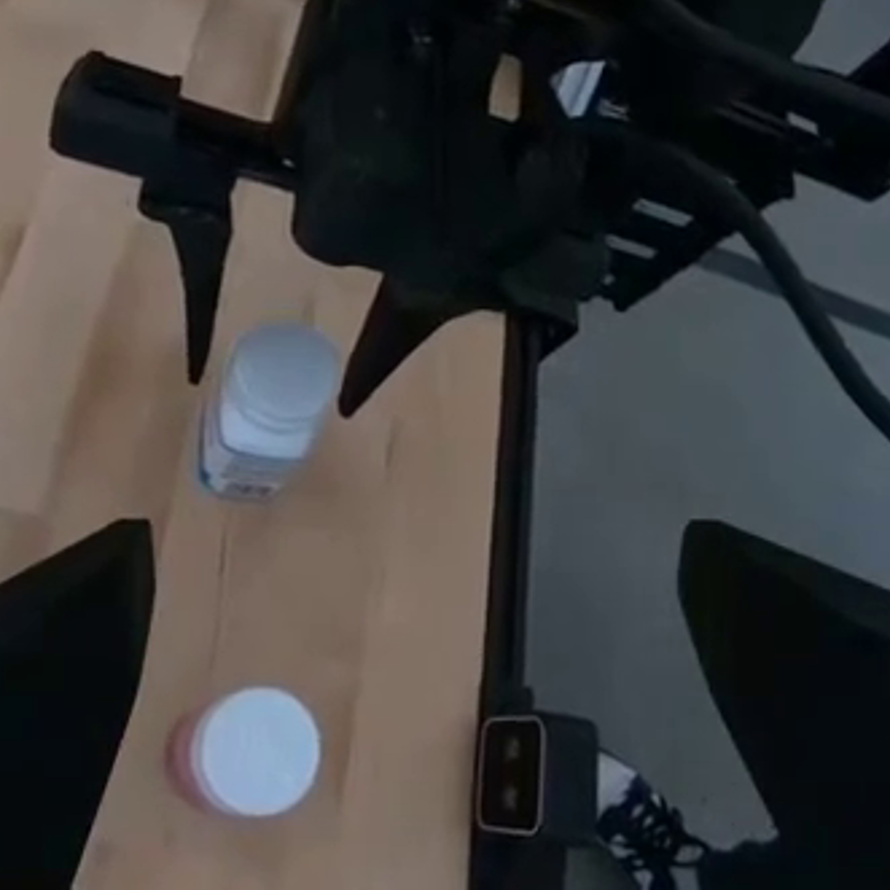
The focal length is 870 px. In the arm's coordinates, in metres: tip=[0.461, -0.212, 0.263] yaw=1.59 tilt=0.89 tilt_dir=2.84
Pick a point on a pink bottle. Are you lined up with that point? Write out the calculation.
Pink bottle: at (243, 748)
Where the gripper would land if lowered straight down: (130, 767)
Offset right in the image ≈ 0.024 m
Offset up in the image ≈ 0.000 m
Image right, in the arm's axes = (cos(yaw), sin(yaw)) = (cos(1.59), sin(1.59)) = (-0.019, 1.000)
Image up, in the arm's axes = (-sin(yaw), cos(yaw)) = (-1.000, -0.019)
Move = offset right · image right + offset up · image up = 0.024 · (-0.019, 1.000) + 0.000 · (-1.000, -0.019) = (0.000, 0.024) m
Target = tip + move = (0.461, -0.212) + (0.000, 0.024) = (0.461, -0.188) m
Length of the move = √(0.000² + 0.024²) = 0.024 m
Lined up (within 0.02 m)? 0.024 ≥ 0.02, so no
